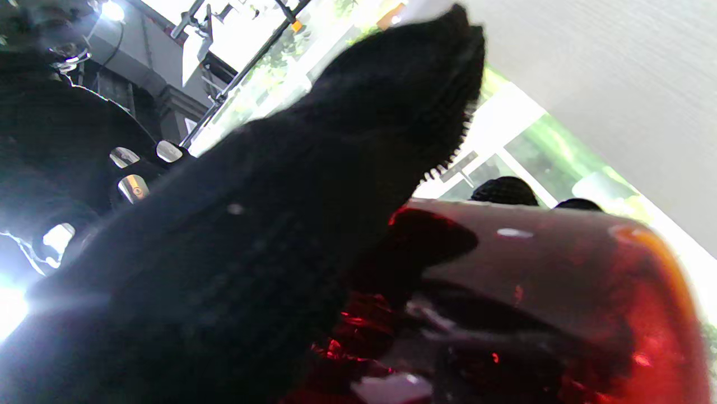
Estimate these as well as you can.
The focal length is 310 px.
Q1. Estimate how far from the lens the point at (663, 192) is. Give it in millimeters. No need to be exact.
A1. 341 millimeters

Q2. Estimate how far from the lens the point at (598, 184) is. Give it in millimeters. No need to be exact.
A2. 427 millimeters

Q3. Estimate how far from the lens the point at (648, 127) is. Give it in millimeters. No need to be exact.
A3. 295 millimeters

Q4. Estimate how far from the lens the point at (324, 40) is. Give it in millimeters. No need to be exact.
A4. 854 millimeters

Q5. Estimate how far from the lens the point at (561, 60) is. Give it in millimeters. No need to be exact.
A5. 352 millimeters

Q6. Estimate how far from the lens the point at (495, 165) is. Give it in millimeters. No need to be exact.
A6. 510 millimeters

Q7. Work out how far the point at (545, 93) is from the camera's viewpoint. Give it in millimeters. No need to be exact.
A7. 436 millimeters

